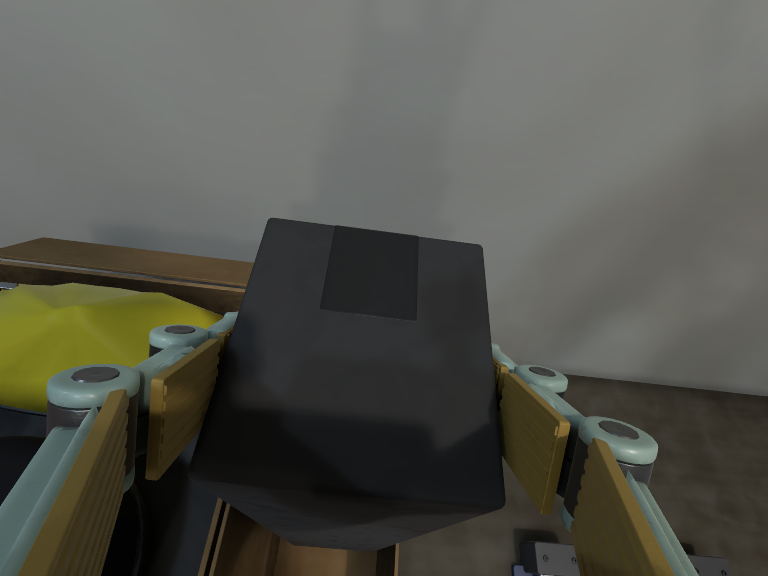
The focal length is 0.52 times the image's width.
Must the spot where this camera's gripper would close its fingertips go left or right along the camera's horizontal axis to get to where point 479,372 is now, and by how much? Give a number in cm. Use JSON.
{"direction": "right", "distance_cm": 5.1}

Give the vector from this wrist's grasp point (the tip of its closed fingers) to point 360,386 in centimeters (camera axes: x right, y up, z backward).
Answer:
(0.1, -0.1, 3.3)

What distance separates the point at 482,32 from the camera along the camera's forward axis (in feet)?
0.978

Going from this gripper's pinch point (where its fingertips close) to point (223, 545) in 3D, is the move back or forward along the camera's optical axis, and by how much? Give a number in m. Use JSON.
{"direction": "forward", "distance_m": 0.070}

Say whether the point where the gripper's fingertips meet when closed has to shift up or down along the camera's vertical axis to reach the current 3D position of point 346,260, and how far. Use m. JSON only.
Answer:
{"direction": "up", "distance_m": 0.052}

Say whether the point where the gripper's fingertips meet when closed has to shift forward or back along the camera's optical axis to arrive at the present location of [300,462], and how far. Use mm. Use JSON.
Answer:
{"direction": "back", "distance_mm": 51}

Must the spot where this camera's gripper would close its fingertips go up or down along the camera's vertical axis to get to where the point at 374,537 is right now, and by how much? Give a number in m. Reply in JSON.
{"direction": "down", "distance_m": 0.155}

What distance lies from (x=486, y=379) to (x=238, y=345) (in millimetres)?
104

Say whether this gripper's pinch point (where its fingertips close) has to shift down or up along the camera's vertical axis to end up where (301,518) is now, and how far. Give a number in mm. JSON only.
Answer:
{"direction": "down", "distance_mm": 90}

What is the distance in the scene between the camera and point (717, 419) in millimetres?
791

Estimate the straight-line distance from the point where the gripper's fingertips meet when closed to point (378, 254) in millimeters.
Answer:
56

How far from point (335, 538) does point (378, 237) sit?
29.5 centimetres

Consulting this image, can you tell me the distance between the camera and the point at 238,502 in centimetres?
18.5

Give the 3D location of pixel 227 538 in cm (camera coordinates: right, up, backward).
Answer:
(-10.4, -16.7, -27.2)

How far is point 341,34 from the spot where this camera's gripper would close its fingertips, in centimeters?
25.5

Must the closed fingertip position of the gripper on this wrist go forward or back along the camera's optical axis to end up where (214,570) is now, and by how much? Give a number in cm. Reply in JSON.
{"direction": "forward", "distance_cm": 5.9}

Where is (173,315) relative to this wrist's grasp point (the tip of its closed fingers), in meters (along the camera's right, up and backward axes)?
(-0.154, 0.017, -0.123)

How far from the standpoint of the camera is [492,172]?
0.404 metres

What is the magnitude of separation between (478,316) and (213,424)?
4.69 inches

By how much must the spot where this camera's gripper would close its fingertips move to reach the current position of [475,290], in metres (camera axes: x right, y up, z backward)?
(0.055, 0.038, -0.001)
